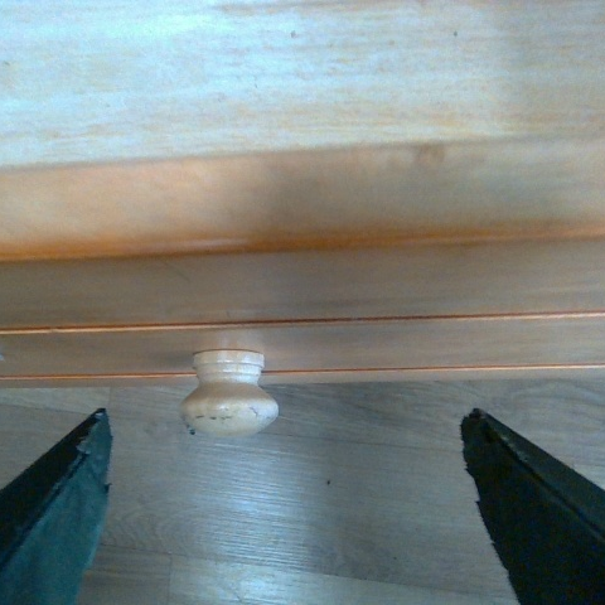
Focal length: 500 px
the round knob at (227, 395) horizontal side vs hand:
left
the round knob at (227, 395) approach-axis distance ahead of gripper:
1.7 centimetres
